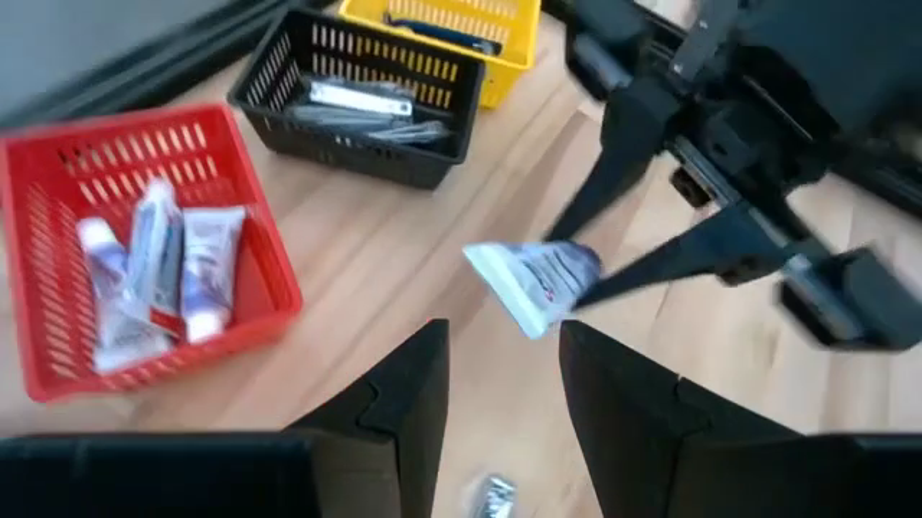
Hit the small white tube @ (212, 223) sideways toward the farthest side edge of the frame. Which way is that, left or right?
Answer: right
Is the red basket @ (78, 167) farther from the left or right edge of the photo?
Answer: right
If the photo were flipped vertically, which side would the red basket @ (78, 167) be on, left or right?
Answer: left
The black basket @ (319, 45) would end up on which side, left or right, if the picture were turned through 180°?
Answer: right
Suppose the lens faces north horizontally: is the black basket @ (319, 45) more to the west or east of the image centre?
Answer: west
